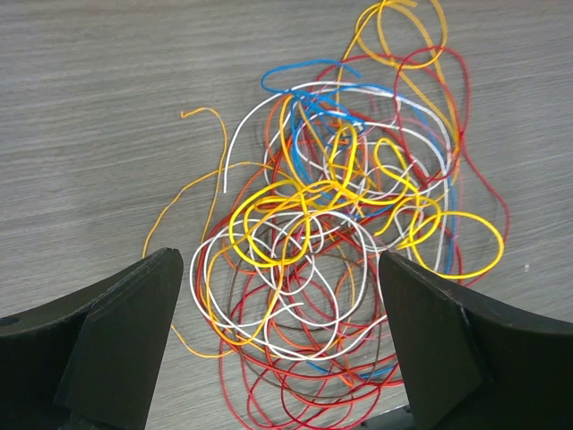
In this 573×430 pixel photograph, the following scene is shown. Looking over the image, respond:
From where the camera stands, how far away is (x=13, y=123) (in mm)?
243

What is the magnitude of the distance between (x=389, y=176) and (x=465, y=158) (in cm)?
8.4

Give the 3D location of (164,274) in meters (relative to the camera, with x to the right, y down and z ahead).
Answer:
(-0.045, 0.021, 0.128)

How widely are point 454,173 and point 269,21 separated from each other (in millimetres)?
212

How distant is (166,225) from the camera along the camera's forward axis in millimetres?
269

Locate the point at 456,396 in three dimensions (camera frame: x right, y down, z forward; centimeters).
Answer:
(4.0, 4.3, 8.3)

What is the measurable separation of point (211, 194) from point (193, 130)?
0.169ft

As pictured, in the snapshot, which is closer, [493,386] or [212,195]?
[493,386]

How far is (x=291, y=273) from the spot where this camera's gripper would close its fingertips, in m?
0.14

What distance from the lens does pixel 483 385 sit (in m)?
0.07

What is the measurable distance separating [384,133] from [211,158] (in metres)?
0.15

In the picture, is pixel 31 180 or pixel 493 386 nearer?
pixel 493 386

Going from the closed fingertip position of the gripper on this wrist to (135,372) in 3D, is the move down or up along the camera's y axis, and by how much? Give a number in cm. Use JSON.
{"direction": "down", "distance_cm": 2.8}

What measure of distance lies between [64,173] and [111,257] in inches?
2.72

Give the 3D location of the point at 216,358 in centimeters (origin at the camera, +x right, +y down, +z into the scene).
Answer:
(-5.7, 11.4, 28.1)

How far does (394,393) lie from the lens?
0.32m

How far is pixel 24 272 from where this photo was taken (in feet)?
0.81

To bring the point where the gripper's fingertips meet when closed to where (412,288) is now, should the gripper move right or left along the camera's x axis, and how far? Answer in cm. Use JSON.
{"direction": "right", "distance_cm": 4.3}

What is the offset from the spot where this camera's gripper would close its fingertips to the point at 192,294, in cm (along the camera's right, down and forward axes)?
(-6.8, 4.0, 11.7)

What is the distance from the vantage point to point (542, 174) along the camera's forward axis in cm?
35.5

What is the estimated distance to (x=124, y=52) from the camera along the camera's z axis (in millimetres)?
258

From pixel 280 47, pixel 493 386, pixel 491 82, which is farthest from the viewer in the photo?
pixel 491 82

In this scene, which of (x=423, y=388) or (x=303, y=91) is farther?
(x=303, y=91)

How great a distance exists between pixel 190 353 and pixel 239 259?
8.3 centimetres

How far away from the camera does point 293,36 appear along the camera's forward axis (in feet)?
0.95

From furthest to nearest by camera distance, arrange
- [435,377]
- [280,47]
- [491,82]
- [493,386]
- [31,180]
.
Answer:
[491,82], [280,47], [31,180], [435,377], [493,386]

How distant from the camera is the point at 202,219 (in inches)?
10.83
